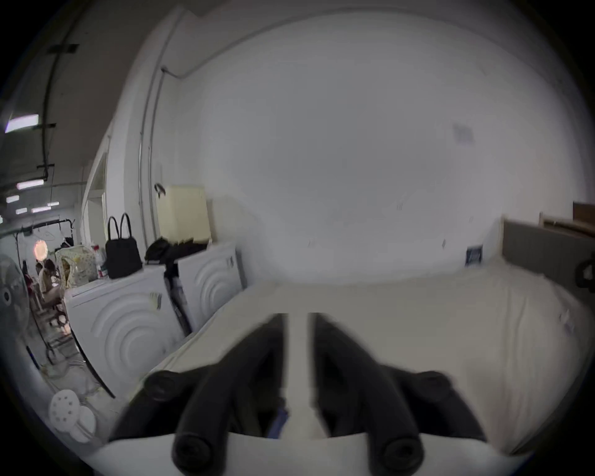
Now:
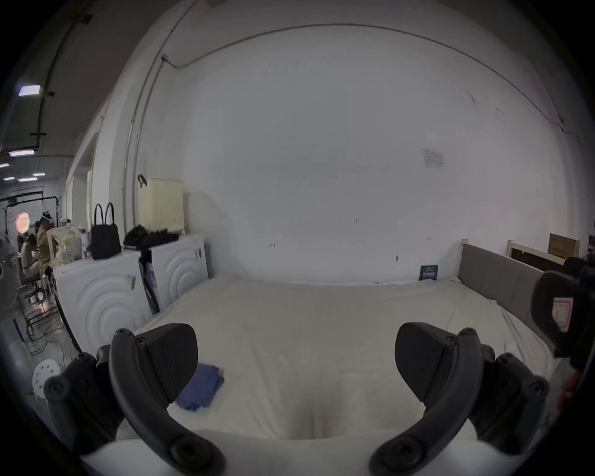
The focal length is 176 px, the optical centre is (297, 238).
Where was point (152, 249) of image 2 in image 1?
[179, 262]
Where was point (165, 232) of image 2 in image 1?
[191, 243]
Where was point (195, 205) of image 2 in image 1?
[220, 212]
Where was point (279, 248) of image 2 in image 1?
[319, 246]
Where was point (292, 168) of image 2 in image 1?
[322, 159]
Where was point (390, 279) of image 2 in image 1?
[438, 267]
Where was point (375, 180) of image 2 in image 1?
[411, 163]
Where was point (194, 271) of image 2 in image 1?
[227, 282]
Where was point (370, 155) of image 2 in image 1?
[401, 137]
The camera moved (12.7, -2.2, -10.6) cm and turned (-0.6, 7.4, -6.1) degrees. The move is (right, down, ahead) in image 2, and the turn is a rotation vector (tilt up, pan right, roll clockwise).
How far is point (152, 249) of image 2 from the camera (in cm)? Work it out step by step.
Match in image 1: (179, 262)
Lens distortion: too large to triangulate
Depth: about 84.8 cm
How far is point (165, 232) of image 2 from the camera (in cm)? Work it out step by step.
Match in image 1: (191, 243)
Lens distortion: too large to triangulate
Depth: about 106.4 cm
